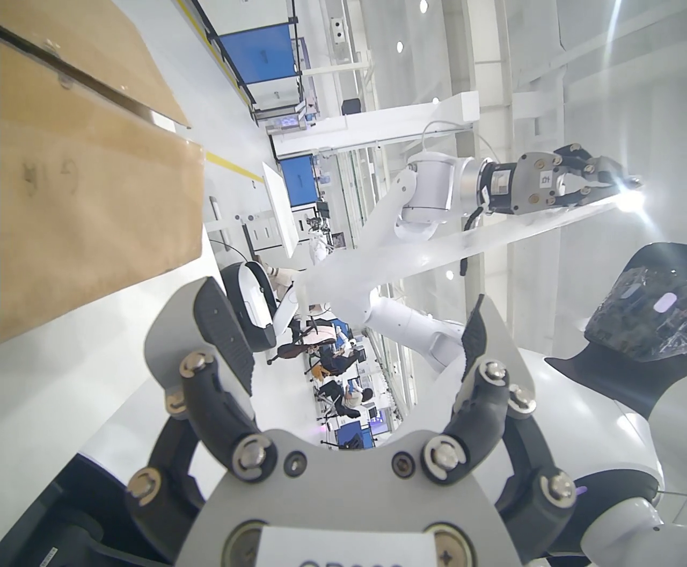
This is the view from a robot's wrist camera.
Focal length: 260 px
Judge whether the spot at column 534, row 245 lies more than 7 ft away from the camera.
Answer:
yep
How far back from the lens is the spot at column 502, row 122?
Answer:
Close to 18 ft.
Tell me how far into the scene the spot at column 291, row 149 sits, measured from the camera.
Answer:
18 ft, roughly.
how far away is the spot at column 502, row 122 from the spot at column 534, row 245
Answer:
roughly 9 ft
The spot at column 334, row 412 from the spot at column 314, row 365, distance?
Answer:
Straight line: 4 ft.
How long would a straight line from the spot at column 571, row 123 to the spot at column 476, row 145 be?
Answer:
It's about 6 ft.
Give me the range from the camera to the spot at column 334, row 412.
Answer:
Estimated at 17 ft.
